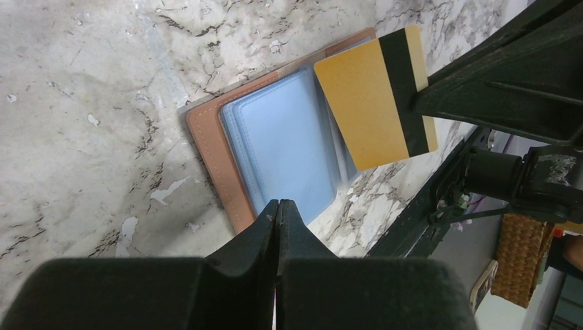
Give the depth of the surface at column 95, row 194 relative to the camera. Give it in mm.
~123 millimeters
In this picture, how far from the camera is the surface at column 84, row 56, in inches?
~4.4 inches
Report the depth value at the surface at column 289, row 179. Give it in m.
~0.183 meters
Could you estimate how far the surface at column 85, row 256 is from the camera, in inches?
~5.0 inches
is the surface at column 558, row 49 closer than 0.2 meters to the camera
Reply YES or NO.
YES
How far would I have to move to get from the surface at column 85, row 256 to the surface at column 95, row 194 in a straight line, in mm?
~28 millimeters
